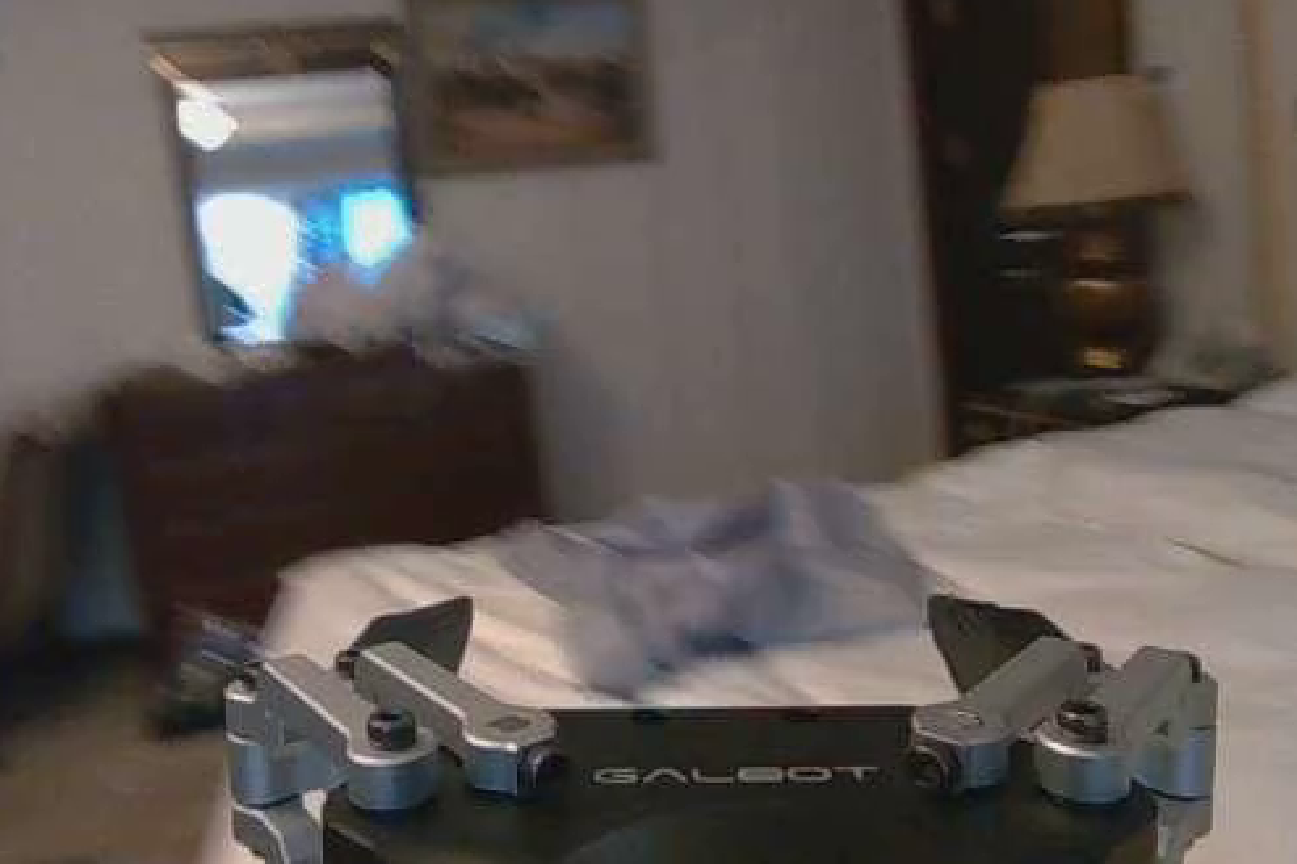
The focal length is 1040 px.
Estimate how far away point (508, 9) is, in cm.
343.9
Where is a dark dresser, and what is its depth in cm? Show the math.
Position in the image: (261, 471)
Edge pixels: (127, 522), (534, 429)
Apparent size = √((534 - 127)² + (522 - 429)²) = 417 px
Physical size ≈ 114.0 cm
Depth = focal length · physical size / apparent size = 1040 · 114.0 / 417 = 284.3 cm
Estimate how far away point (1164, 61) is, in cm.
258.7
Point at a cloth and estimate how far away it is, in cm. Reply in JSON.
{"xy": [670, 584], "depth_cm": 108.6}
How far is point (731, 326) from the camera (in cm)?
373.5
